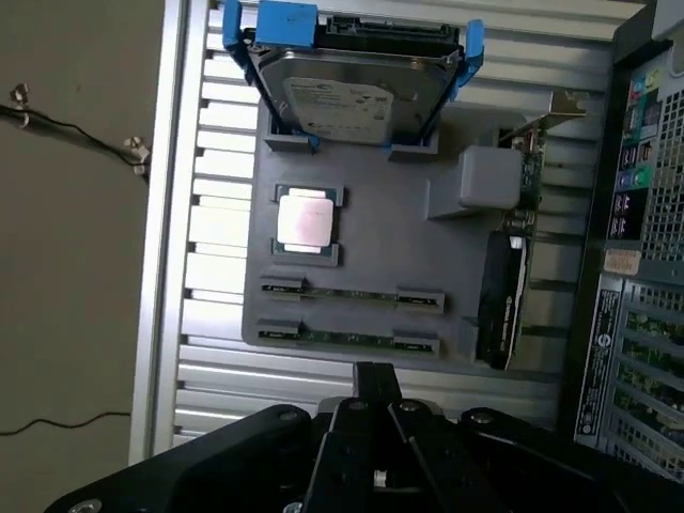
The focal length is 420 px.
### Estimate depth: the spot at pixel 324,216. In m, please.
around 0.328 meters

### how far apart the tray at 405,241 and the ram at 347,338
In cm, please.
around 9.3 centimeters

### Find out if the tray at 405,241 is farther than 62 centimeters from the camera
no

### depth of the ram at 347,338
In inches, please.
around 13.7 inches

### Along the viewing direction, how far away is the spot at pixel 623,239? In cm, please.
around 30.6 centimeters

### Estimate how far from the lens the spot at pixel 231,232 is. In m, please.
around 0.353 meters

